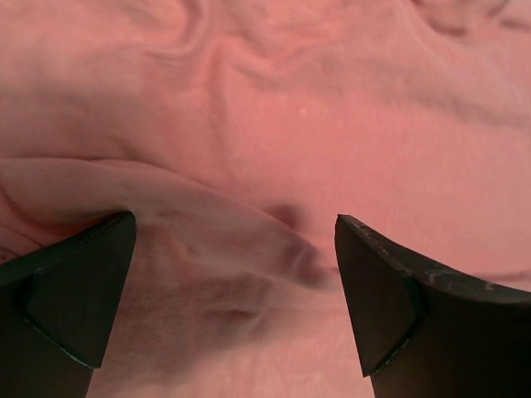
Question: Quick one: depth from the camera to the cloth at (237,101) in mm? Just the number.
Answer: 155

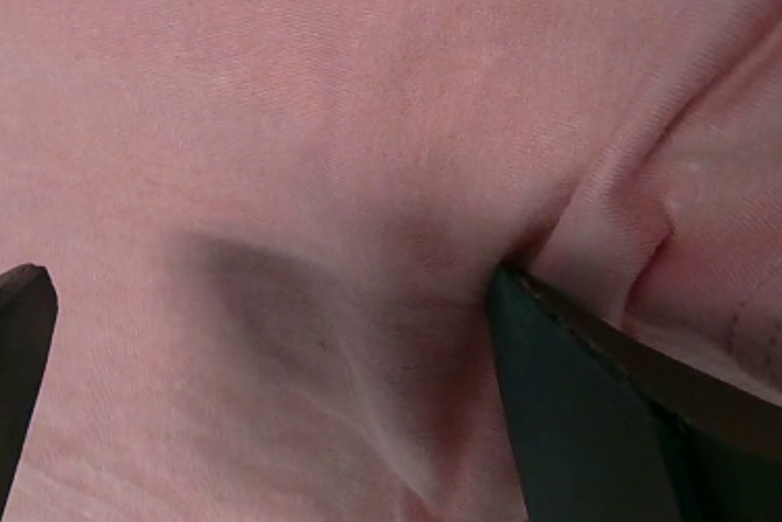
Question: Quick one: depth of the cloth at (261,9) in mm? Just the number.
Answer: 163

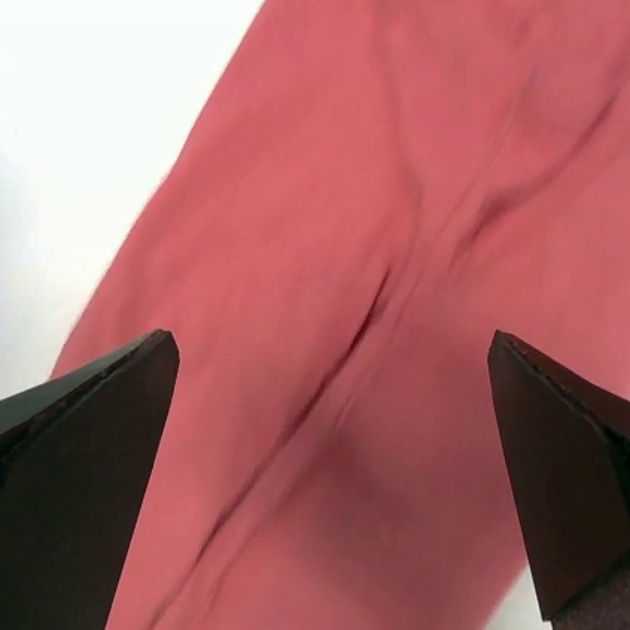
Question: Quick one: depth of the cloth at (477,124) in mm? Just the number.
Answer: 264

